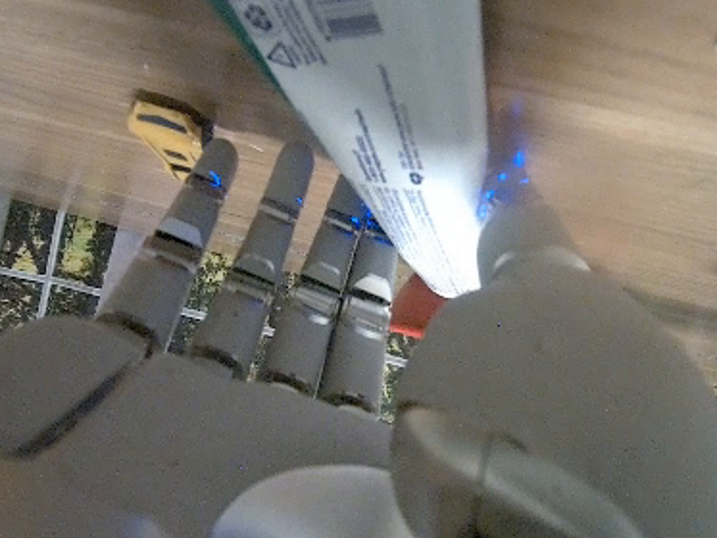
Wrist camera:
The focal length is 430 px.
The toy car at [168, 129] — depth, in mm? 169mm
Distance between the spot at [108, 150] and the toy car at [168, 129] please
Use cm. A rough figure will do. 13cm
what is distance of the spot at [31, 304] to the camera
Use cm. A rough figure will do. 79cm
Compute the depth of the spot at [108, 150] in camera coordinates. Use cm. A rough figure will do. 27cm
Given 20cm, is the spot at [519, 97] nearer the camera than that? yes
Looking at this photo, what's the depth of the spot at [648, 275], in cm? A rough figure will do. 22cm
